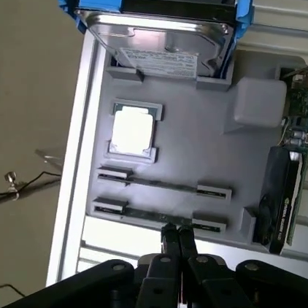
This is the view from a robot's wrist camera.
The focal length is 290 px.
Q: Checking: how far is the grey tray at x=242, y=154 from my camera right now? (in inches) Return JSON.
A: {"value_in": 12.1}
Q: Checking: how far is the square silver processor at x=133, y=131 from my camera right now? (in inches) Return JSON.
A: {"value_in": 12.2}
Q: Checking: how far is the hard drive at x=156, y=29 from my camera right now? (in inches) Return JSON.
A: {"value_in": 7.1}
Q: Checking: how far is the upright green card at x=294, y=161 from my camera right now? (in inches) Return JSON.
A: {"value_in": 9.2}
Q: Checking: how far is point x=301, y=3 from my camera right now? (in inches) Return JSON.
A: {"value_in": 12.0}
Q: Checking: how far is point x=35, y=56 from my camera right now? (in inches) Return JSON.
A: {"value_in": 49.9}
